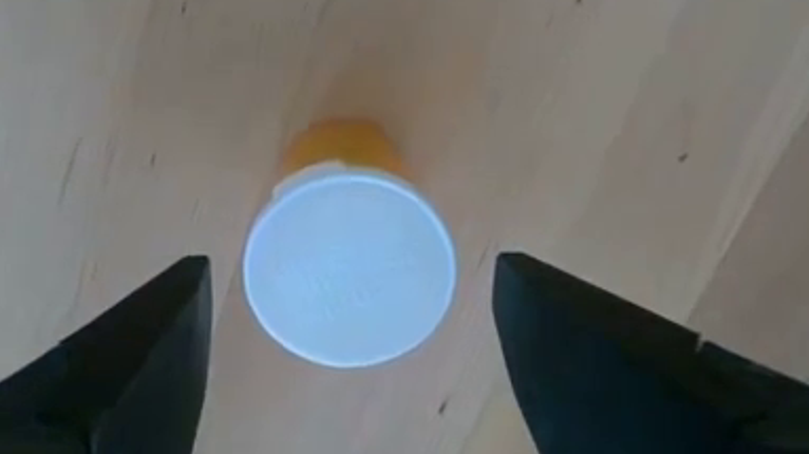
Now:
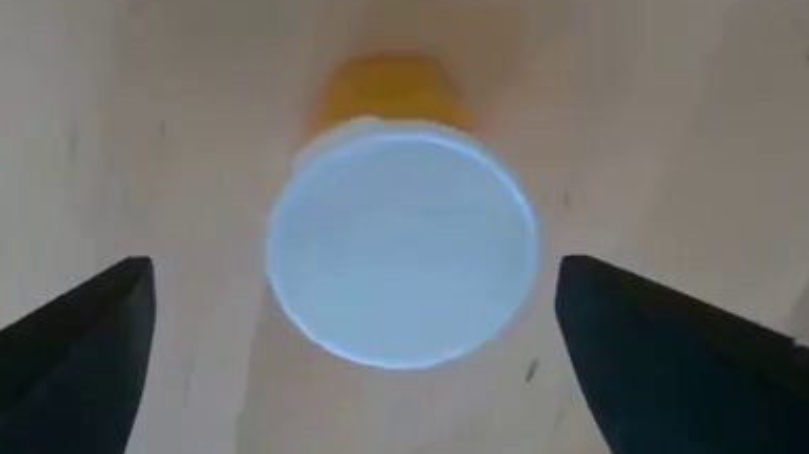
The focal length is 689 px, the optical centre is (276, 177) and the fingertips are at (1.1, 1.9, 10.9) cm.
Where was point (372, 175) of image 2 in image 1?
[336, 206]
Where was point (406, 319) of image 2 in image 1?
[352, 326]
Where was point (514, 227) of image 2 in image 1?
[439, 261]
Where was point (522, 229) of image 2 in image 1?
[445, 263]
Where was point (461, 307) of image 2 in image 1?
[394, 319]
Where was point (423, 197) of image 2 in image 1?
[373, 228]
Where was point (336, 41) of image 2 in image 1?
[309, 101]
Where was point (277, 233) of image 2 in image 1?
[254, 249]
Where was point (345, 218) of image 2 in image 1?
[312, 238]
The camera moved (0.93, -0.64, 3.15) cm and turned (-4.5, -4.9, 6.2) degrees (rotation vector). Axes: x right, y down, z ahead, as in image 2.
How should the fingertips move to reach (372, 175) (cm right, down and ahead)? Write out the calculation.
Same point in image 1: (336, 206)
Lens distortion: small
Without the rotation = (336, 206) rotated by (4.5, 4.9, -6.2) degrees = (396, 142)
Shift in y = 142 - 175 = -33 px
Pixels from centre = 142 - 177 = -35 px
Depth = (focal length * move down - pixels from centre * move ahead) / shift = (689 * (-0.64) - (-35) * 3.15) / (-33) = (-440.96 - (-110.25)) / (-33) = -330.71 / (-33) = 10.0 cm
Right of the camera = (x - centre x) * depth / focal length = (372 - 276) * 10.0 / 689 = 1.4 cm
Down from the camera = (y - centre y) * depth / focal length = (175 - 177) * 10.0 / 689 = 0.0 cm
Offset = (right, down, depth) - fingertips = (1.4, 0.0, 10.0) - (1.1, 1.9, 10.9) = (0.3, -1.9, -0.9) cm
Between the fingers? no
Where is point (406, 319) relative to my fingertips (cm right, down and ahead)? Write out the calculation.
Same point in image 1: (352, 326)
Lens distortion: small
Without the rotation = (352, 326) rotated by (4.5, 4.9, -6.2) degrees = (424, 260)
Shift in y = 260 - 319 = -59 px
Pixels from centre = 260 - 177 = 83 px
Depth = (focal length * move down - pixels from centre * move ahead) / shift = (689 * (-0.64) - 83 * 3.15) / (-59) = (-440.96 - 261.45) / (-59) = -702.41 / (-59) = 11.9 cm
Right of the camera = (x - centre x) * depth / focal length = (406 - 276) * 11.9 / 689 = 2.2 cm
Down from the camera = (y - centre y) * depth / focal length = (319 - 177) * 11.9 / 689 = 2.5 cm
Offset = (right, down, depth) - fingertips = (2.2, 2.5, 11.9) - (1.1, 1.9, 10.9) = (1.1, 0.6, 1.0) cm
Between the fingers? maybe
